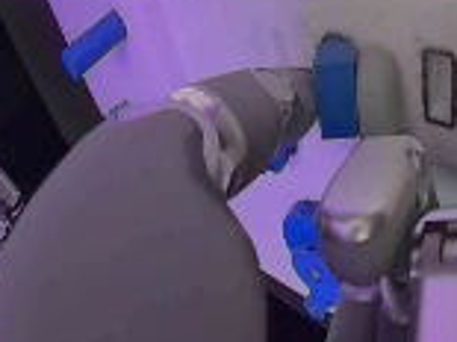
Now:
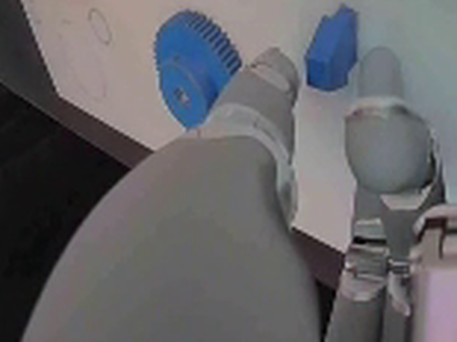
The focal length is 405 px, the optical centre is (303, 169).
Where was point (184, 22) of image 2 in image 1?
[314, 214]
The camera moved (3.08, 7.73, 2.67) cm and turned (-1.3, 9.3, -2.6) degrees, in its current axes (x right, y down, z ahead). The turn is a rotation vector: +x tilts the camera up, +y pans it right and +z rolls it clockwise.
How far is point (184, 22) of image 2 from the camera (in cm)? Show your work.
Match in image 1: (314, 214)
Lens distortion: too large to triangulate
Estimated depth ≈ 20.4 cm
